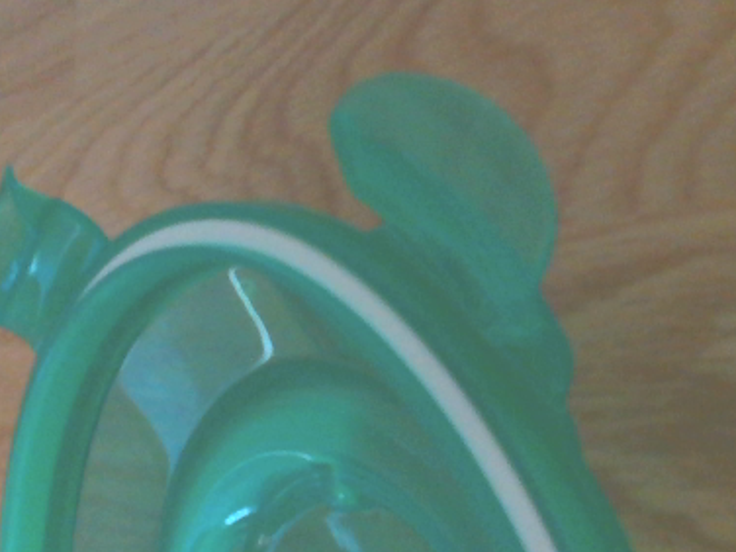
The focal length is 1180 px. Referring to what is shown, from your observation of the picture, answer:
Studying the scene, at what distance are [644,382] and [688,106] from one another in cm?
3.5

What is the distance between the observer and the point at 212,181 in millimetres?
218

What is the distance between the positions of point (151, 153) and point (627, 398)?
11.7cm

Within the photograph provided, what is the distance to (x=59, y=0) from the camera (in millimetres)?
264

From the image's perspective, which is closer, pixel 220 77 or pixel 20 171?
pixel 220 77

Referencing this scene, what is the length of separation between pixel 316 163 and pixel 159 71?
0.173ft

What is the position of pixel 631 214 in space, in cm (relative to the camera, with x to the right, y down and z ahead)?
(3.4, -0.8, 15.3)

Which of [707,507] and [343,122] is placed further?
[343,122]

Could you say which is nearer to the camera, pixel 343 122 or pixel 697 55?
pixel 697 55

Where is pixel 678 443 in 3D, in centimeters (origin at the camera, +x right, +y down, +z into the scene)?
(3.8, 2.1, 14.6)

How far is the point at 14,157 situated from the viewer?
0.27m

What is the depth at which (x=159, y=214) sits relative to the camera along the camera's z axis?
0.22m

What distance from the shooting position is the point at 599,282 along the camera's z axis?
156 millimetres

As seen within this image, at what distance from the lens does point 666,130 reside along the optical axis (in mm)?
151

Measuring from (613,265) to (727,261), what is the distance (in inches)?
0.62

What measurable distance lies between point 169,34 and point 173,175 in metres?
0.03

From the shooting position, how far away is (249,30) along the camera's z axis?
8.41 inches

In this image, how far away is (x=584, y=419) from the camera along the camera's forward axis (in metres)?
0.16

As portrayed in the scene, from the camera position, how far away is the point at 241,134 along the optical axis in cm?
21.2

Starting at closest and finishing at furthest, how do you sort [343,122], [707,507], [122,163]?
[707,507]
[343,122]
[122,163]

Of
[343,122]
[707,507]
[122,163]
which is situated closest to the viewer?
[707,507]

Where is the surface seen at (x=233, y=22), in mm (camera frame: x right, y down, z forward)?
(-24, -46, 217)

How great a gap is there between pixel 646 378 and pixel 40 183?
0.16 meters
